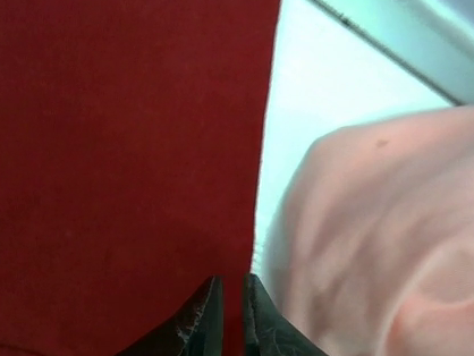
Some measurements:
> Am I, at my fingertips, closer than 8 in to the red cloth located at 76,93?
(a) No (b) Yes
(b) Yes
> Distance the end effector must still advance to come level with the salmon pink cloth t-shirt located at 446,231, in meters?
0.007 m
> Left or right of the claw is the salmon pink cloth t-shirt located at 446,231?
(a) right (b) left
(a) right
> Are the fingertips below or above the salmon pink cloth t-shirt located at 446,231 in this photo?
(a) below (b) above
(a) below
